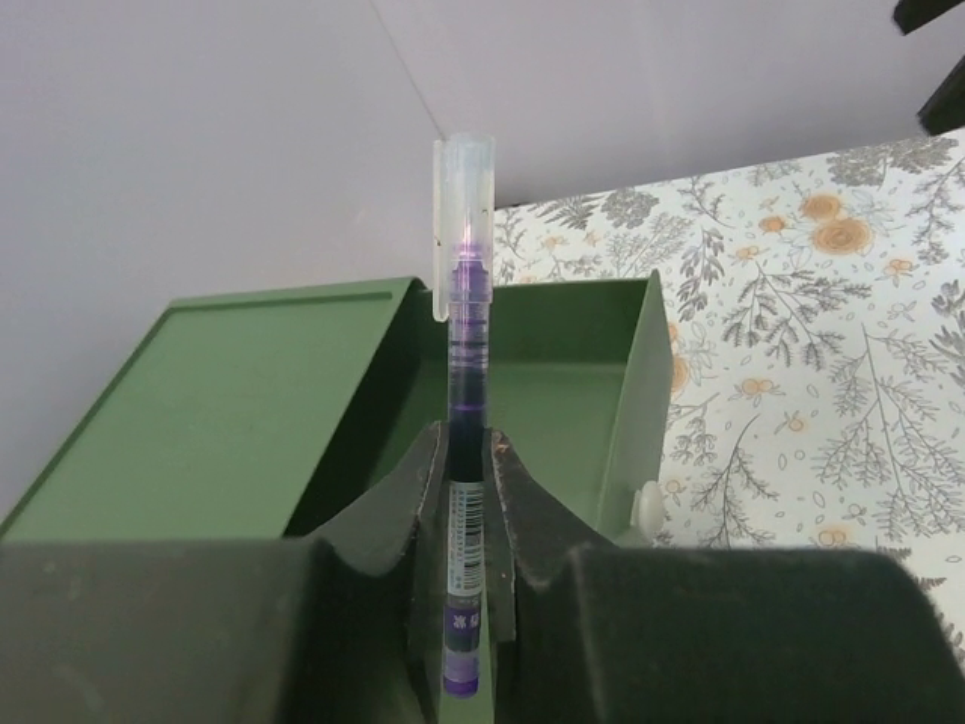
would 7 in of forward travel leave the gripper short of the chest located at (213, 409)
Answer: No.
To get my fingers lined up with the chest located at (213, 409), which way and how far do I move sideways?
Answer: 5.0 in to the left.
